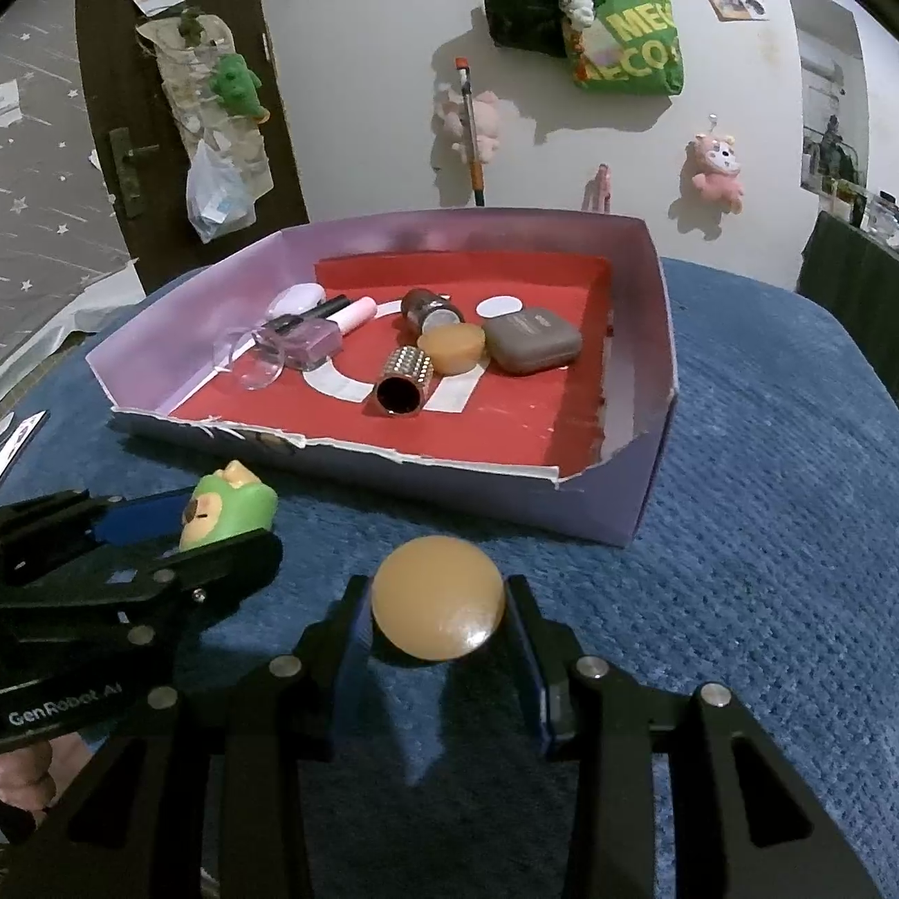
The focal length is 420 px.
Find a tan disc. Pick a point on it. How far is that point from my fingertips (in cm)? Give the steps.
Where the fingertips would meet: pixel (440, 596), depth ≈ 12.9 cm
Tan disc: pixel (436, 594), depth ≈ 11.3 cm
Ahead = object depth - fingertip depth = 11.3 - 12.9 = -1.6 cm
Right of the fingertips ≈ -0.1 cm
Down from the fingertips ≈ -0.5 cm
Total distance = √(ahead² + right² + down²) = √((-1.6)² + (-0.1)² + (-0.5)²) = 1.7 cm
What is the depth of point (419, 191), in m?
1.205
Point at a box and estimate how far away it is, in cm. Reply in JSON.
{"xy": [152, 366], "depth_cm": 25.2}
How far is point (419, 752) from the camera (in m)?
0.105
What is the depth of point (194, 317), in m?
0.277
